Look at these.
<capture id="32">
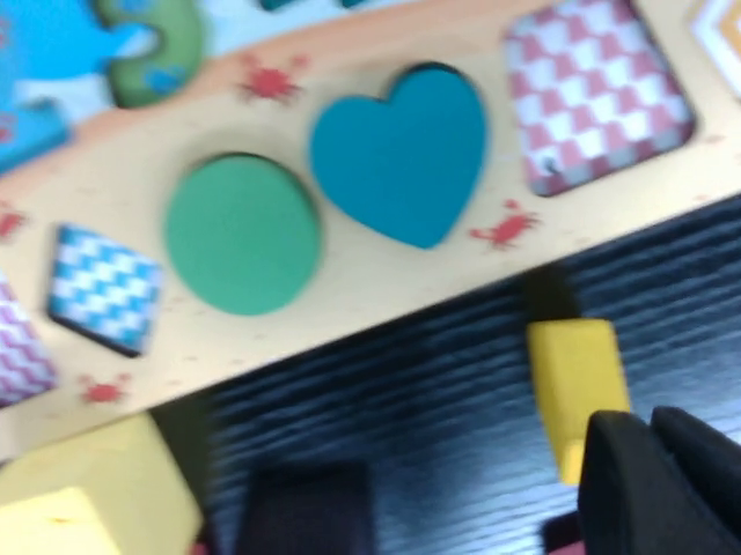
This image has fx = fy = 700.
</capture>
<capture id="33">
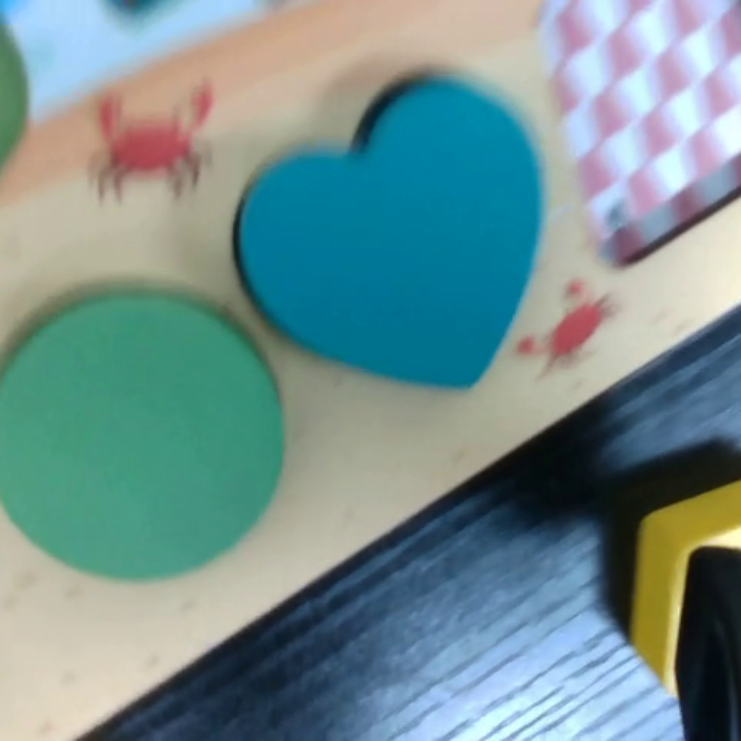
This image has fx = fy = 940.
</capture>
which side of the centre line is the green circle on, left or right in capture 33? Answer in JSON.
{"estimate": "left"}
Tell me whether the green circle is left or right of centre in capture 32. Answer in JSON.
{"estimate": "left"}
